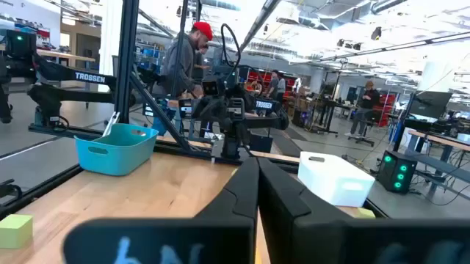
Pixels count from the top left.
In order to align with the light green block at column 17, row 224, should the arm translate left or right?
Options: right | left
left
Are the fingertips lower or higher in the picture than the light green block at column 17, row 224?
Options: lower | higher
higher
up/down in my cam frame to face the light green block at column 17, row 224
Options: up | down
down
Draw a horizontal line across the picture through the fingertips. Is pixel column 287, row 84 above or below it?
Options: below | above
above
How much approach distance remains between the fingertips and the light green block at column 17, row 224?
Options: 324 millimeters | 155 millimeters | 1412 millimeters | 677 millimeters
155 millimeters
